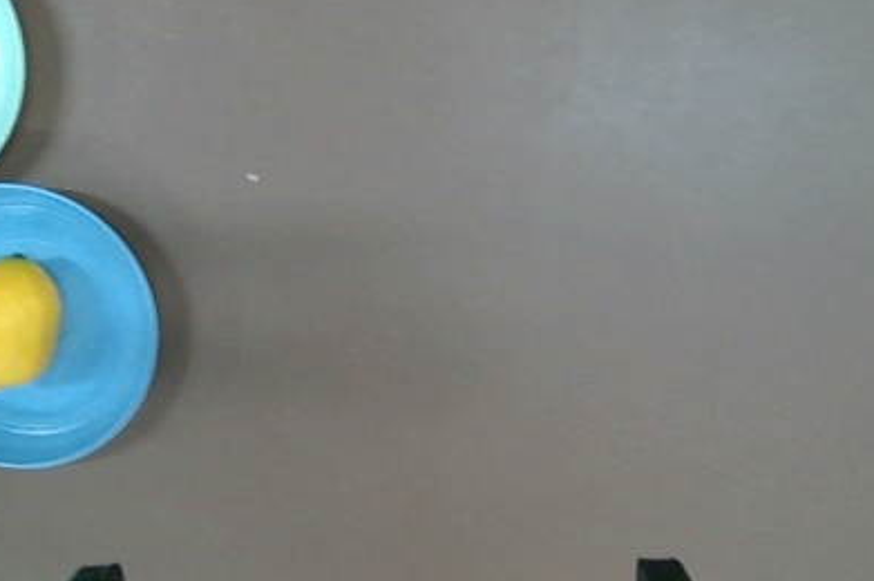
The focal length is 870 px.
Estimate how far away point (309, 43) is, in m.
0.574
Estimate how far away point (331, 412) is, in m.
0.609
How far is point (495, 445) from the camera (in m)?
0.608
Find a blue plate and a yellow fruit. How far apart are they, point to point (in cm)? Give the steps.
Blue plate: pixel (54, 421), depth ≈ 60.1 cm
Yellow fruit: pixel (10, 313), depth ≈ 54.5 cm
Difference across the image ≈ 7.8 cm
Depth difference = 60.1 − 54.5 = 5.6 cm
Total distance = √(difference across the image² + depth difference²) = √(7.8² + 5.6²) = 9.6 cm
